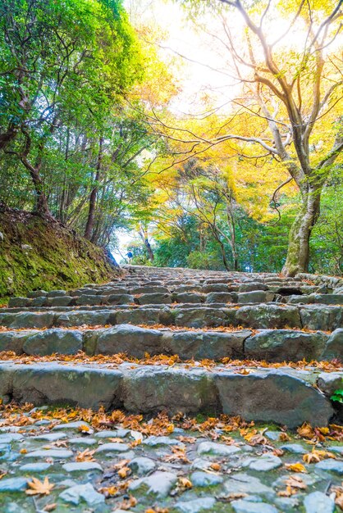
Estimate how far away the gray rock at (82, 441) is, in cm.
140.7
